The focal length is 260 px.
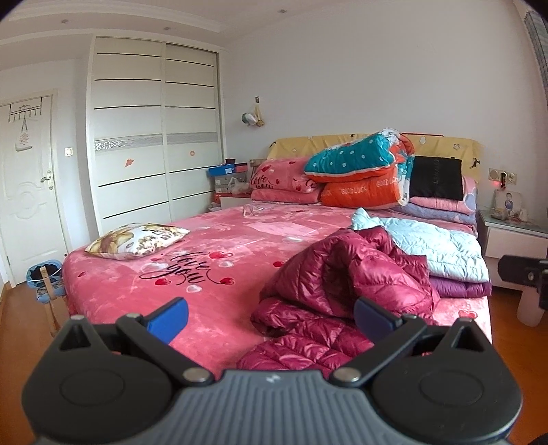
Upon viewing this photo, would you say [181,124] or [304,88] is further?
[181,124]

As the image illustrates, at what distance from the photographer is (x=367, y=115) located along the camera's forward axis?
1792mm

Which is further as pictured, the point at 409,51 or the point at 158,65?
the point at 158,65

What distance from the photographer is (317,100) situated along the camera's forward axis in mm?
2045

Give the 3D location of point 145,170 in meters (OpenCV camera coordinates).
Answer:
(-1.296, -0.703, 2.313)

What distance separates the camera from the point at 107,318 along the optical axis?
0.531 metres

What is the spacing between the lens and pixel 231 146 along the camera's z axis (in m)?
2.899

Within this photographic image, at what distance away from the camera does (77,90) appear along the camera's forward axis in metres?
1.738

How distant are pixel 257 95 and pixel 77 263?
239.3 cm

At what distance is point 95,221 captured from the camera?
2.024 metres

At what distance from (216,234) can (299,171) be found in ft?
2.877

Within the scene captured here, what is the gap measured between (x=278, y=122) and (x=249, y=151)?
0.515 m

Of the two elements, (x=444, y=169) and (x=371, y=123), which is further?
(x=371, y=123)

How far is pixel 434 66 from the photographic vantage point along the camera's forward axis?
50.48 inches

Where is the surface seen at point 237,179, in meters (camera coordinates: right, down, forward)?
(-0.373, -0.633, 2.648)

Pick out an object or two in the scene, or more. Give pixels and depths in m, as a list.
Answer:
- pink bed (212, 259): 0.896 m
- crumpled dark-red puffer jacket (338, 284): 0.464 m
- patterned pillow (136, 239): 0.911 m
- black cushion (437, 178): 1.272 m
- light-blue quilted garment (435, 246): 0.577 m
- wardrobe (154, 136): 2.313 m

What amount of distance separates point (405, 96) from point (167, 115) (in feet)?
7.642

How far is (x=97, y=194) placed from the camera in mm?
1969
